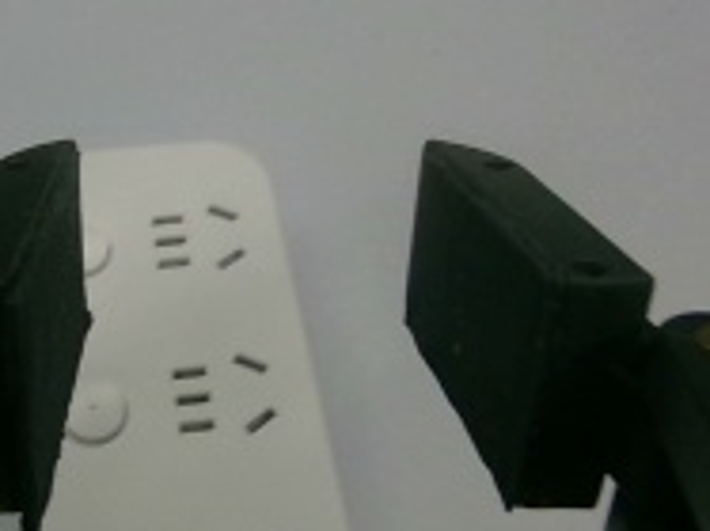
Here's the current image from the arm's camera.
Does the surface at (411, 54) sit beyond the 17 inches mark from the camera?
no
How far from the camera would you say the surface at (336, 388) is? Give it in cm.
The surface at (336, 388) sits about 22.7 centimeters away.
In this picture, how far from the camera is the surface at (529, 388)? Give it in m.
It's 0.087 meters away.
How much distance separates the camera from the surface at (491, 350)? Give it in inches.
3.7 inches, roughly.
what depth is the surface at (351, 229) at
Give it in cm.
Looks like 25.4 centimeters.
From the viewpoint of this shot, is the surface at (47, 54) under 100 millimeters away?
no
